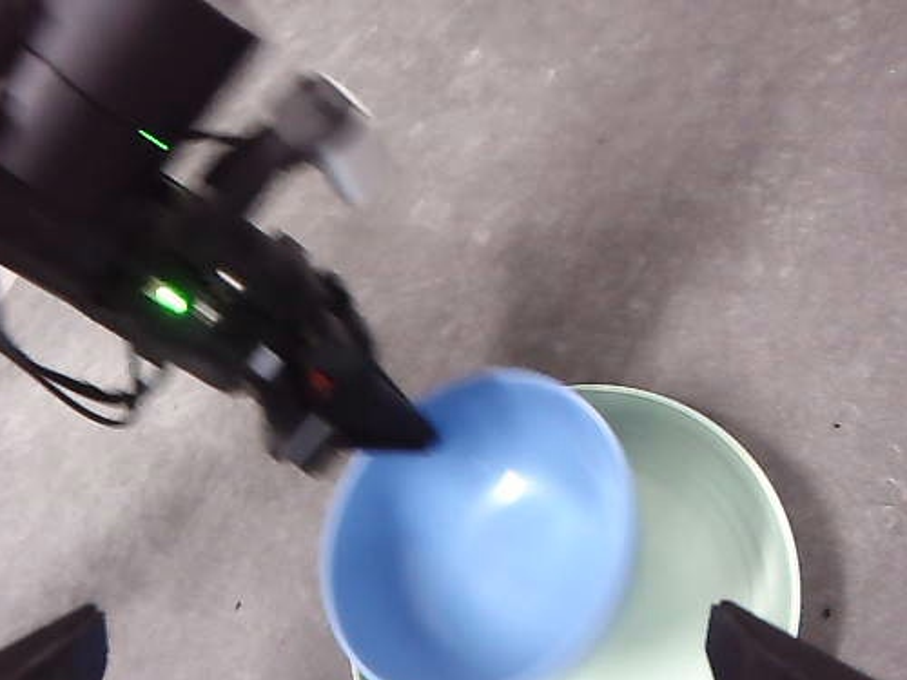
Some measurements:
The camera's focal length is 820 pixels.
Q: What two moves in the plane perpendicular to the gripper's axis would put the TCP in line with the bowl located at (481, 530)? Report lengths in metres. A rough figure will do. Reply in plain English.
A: The sideways and vertical offset from the gripper's axis to the bowl located at (481, 530) is 0.03 metres to the right and 0.10 metres down.
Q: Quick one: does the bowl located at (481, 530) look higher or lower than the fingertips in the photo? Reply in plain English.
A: In the photo, the bowl located at (481, 530) appears higher than the fingertips.
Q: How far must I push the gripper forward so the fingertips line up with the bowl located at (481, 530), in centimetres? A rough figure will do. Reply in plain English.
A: In the gripper's forward direction, the gap from the tips to the bowl located at (481, 530) measures 23 centimetres.
